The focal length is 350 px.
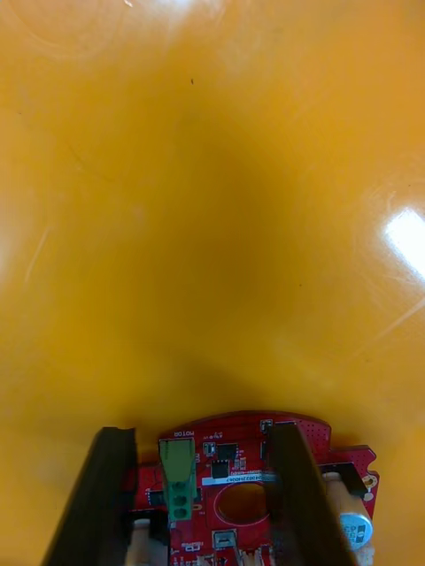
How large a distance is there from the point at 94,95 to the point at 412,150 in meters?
0.065

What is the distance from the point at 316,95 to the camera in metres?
0.066

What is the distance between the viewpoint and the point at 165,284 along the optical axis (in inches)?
3.26

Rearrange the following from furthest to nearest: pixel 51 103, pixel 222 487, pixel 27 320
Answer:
pixel 222 487 > pixel 27 320 > pixel 51 103

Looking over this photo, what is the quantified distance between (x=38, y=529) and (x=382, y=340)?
13.7 cm

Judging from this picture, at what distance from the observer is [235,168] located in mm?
72

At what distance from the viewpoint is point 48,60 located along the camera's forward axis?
6.1 centimetres

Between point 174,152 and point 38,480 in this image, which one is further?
point 38,480

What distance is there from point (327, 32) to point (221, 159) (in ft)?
0.094

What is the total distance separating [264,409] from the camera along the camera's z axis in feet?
0.345

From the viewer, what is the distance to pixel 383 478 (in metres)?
0.127

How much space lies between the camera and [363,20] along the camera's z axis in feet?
0.201

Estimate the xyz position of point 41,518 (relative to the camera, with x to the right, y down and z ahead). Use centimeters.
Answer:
(-5.8, 8.8, 12.3)

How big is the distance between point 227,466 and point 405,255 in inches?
3.19

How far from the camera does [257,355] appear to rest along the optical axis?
0.095 metres

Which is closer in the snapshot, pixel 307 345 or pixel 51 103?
pixel 51 103

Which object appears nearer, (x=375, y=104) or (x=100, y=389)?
(x=375, y=104)

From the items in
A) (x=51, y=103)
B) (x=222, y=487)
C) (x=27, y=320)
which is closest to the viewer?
(x=51, y=103)

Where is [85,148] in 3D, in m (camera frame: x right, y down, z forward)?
(-0.023, -0.025, 0.068)

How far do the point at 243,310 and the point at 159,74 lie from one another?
5.5cm

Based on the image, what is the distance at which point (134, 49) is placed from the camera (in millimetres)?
61

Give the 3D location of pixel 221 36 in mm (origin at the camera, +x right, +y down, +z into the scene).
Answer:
(3, -42, 61)

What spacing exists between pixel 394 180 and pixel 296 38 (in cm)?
3.6
